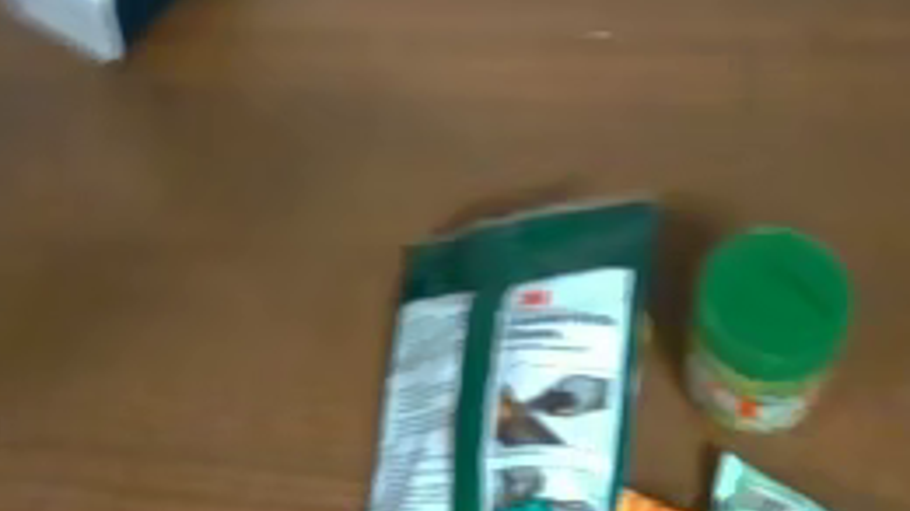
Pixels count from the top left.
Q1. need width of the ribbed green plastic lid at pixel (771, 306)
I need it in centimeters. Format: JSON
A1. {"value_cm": 6.7}

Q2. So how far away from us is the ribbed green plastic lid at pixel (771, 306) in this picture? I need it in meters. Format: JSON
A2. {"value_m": 0.485}

